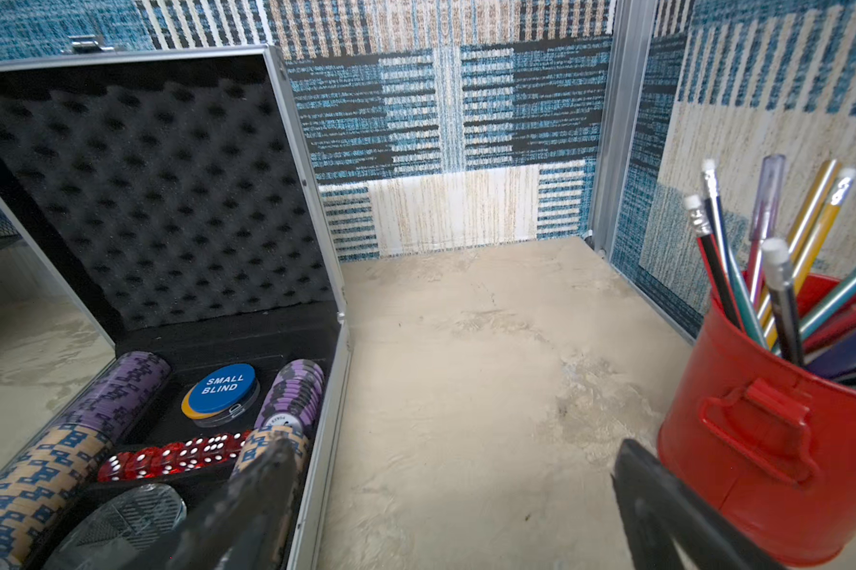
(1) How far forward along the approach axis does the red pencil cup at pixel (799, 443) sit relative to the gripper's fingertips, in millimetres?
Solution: 31
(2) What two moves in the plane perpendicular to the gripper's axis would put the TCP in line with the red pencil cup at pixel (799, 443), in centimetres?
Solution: 14.2 to the right; 3.0 down
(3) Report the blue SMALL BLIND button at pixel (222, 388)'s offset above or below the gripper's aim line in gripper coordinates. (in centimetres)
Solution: 11.1 down
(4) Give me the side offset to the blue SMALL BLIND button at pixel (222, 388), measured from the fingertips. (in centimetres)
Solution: 19.9 to the left
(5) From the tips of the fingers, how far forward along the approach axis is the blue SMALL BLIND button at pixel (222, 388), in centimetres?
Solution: 14.2
